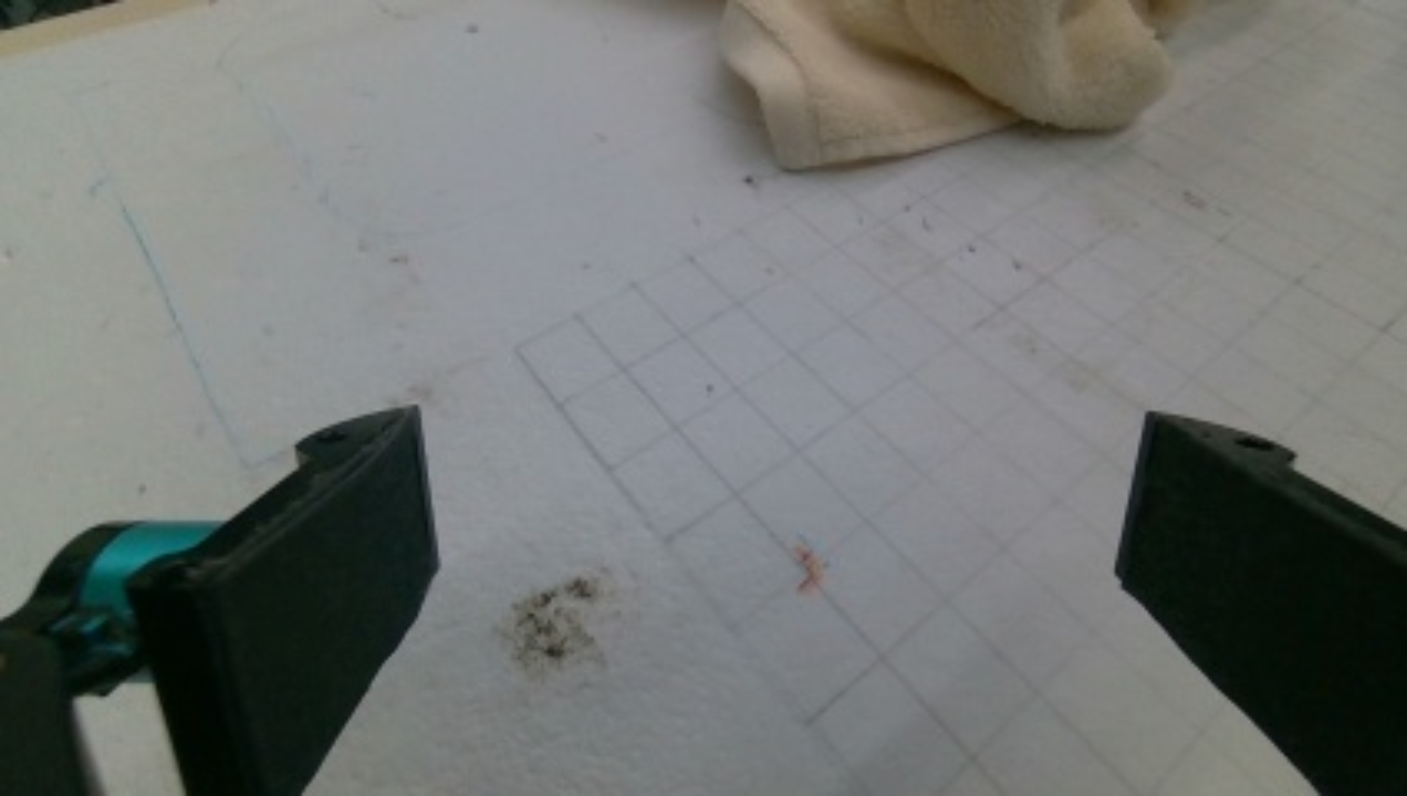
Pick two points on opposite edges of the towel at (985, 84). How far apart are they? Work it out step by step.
Physical size ≈ 14.4 cm
Edge pixels: (751, 84), (1166, 84)
Apparent size = 1166 - 751 = 415 px
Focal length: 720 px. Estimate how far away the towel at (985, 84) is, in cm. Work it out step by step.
Distance = focal length × physical size / apparent size = 720 × 14.4 / 415 = 25.0 cm
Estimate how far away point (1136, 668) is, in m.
0.146
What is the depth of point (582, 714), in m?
0.140
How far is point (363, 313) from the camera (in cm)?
20.3
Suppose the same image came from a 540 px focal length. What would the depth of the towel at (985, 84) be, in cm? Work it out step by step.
Distance = focal length × physical size / apparent size = 540 × 14.4 / 415 = 18.7 cm
